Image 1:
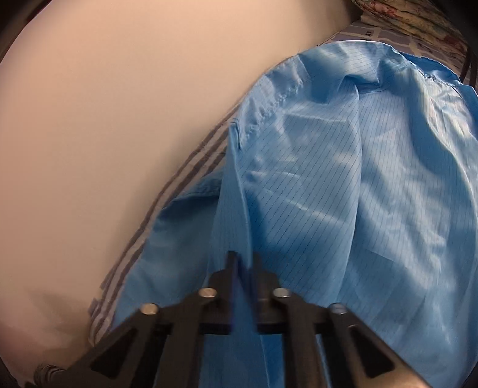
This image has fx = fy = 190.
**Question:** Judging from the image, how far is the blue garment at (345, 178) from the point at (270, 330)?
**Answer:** From the blue garment at (345, 178) to the point at (270, 330) it is 6.2 in.

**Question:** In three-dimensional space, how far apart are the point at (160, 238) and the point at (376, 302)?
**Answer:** In the real scene, the point at (160, 238) and the point at (376, 302) are separated by 10.1 in, point to point.

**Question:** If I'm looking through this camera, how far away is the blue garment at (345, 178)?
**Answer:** Along the camera's viewing axis, the blue garment at (345, 178) is 6.6 in out.

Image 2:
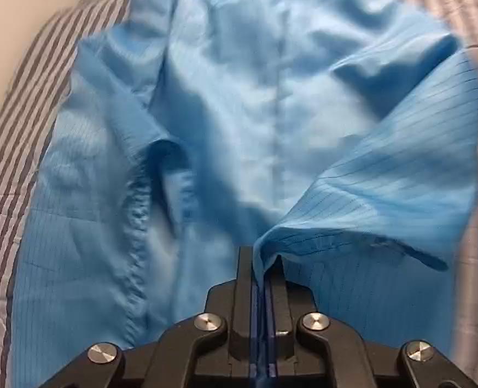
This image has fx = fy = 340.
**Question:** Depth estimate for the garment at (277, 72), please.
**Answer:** The range from the camera to the garment at (277, 72) is 10.8 in.

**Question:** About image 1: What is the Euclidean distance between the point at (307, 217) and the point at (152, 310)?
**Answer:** The estimated distance from the point at (152, 310) to the point at (307, 217) is 5.3 in.

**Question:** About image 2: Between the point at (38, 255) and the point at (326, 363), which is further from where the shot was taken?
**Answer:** In terms of distance to the camera, between the point at (326, 363) and the point at (38, 255) the larger belongs to the point at (38, 255).

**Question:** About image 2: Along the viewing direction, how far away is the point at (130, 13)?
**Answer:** The z-distance from the camera to the point at (130, 13) is 13.7 in.

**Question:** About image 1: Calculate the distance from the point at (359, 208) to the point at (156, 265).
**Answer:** Measured in 3D, the distance from the point at (359, 208) to the point at (156, 265) is 9.3 in.

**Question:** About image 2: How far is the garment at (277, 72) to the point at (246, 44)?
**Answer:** From the garment at (277, 72) to the point at (246, 44) it is 1.9 in.

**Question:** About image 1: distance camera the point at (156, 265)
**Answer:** Relative to the camera, the point at (156, 265) sits at a depth of 8.0 in.

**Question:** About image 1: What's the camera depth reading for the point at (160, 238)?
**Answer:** The point at (160, 238) lies at roughly 8.9 in from the camera.

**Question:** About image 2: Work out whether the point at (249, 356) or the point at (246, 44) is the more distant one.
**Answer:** Ranking the point at (249, 356) and the point at (246, 44) by depth, the farther comes out as the point at (246, 44).

